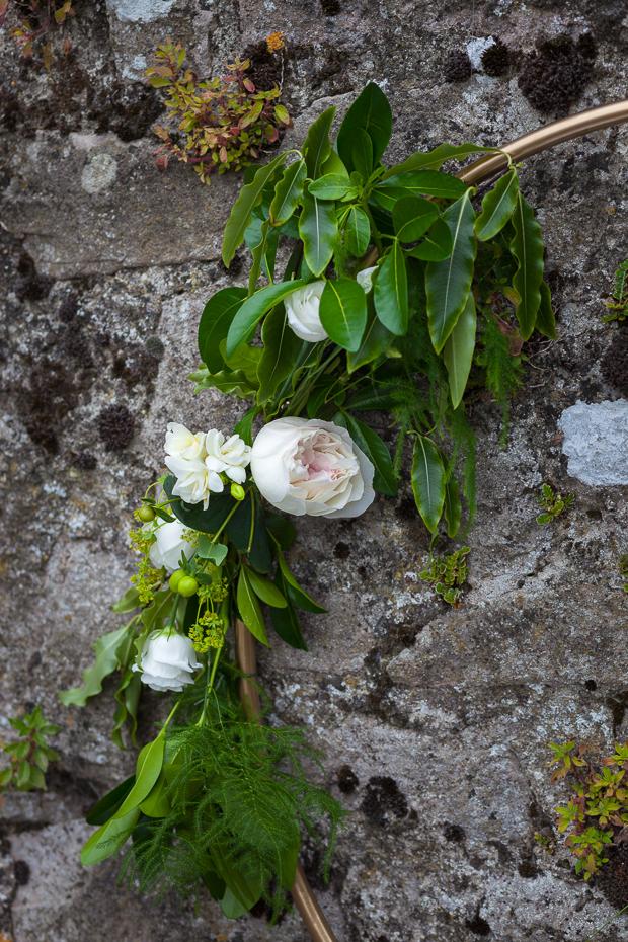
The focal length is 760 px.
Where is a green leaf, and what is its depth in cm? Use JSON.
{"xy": [452, 272], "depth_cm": 46.0}
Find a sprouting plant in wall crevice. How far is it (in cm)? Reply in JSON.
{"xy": [214, 115], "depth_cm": 56.7}
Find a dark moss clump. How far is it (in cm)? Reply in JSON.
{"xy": [554, 75], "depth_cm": 50.7}
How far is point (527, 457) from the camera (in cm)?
53.2
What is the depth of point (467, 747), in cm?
55.5
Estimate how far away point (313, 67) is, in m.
0.555
